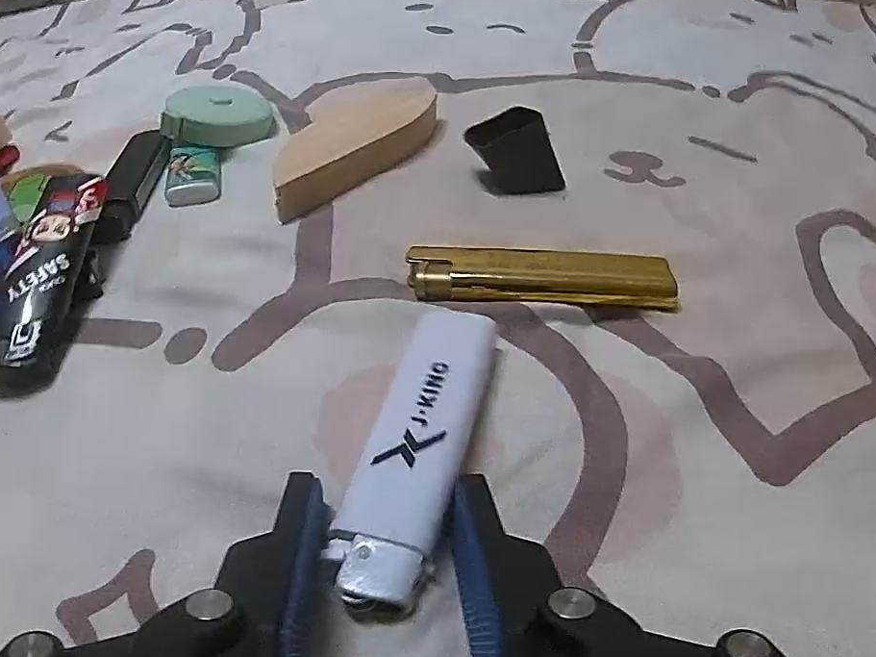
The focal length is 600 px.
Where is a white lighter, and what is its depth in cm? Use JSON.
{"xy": [384, 530], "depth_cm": 10.8}
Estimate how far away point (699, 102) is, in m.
0.260
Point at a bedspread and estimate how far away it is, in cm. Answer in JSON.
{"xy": [806, 456], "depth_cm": 11.5}
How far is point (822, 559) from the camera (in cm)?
9.6
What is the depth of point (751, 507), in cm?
10.9
